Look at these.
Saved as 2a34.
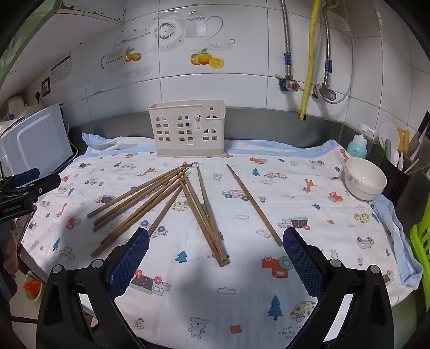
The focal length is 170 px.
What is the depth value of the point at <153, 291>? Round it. roughly 16 centimetres
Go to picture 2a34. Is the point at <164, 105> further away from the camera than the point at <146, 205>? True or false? true
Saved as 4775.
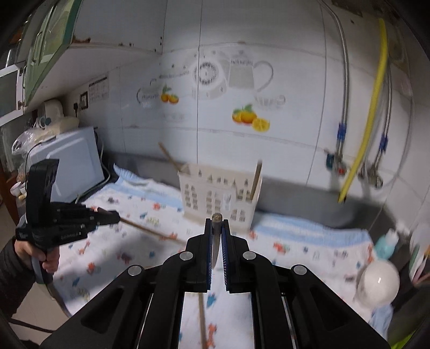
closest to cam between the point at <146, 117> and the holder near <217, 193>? the holder near <217, 193>
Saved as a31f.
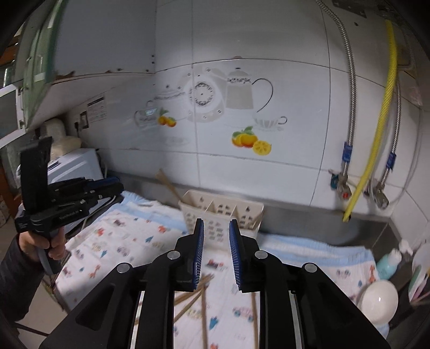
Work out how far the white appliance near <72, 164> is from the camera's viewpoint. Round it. roughly 44 centimetres
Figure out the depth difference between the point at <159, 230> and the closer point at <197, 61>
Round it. roughly 16 centimetres
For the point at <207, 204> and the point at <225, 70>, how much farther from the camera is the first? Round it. roughly 11 centimetres
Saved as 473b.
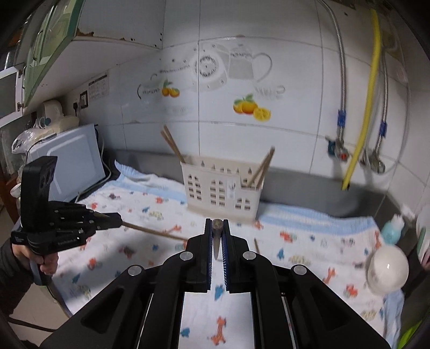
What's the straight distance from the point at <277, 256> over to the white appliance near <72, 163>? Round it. roughly 71 centimetres
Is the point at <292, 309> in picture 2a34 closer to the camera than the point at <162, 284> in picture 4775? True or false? false
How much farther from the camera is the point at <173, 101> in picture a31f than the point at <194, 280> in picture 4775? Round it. 34 centimetres
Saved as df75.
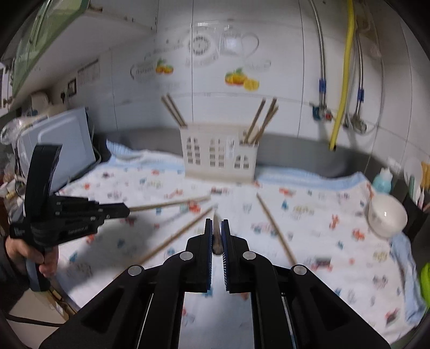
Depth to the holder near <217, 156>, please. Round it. roughly 40 centimetres
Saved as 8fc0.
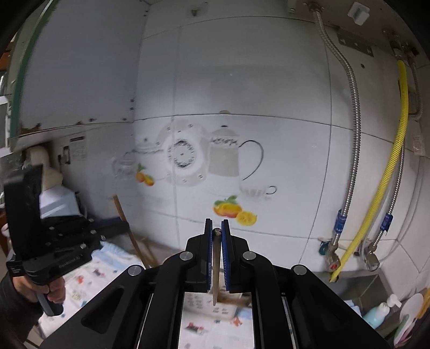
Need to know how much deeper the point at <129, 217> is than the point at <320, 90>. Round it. roughly 25 centimetres
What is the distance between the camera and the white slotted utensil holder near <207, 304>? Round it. roughly 30 centimetres
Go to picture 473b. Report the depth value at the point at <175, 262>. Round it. roughly 7 centimetres
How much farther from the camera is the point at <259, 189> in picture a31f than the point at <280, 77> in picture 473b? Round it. 11 centimetres
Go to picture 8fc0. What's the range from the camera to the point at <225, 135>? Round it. roughly 32 centimetres
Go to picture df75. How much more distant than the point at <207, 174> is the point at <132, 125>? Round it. roughly 11 centimetres
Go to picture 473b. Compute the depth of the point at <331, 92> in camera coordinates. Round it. roughly 29 centimetres
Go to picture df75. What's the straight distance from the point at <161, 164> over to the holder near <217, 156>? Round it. roughly 22 centimetres
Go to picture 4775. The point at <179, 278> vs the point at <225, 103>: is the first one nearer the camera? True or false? true
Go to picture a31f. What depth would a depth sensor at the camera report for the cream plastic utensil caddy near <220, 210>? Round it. roughly 42 centimetres
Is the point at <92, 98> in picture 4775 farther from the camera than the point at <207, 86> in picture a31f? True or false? true
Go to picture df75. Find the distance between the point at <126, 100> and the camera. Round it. roughly 49 centimetres
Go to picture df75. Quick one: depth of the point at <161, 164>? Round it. roughly 52 centimetres
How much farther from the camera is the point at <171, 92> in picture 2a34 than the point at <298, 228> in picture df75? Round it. 16 centimetres
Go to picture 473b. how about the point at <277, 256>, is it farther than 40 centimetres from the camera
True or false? false
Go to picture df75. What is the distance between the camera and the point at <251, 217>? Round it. roughly 32 centimetres
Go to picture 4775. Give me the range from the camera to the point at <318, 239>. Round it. roughly 38 centimetres
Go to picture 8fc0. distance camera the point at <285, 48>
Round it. roughly 22 centimetres
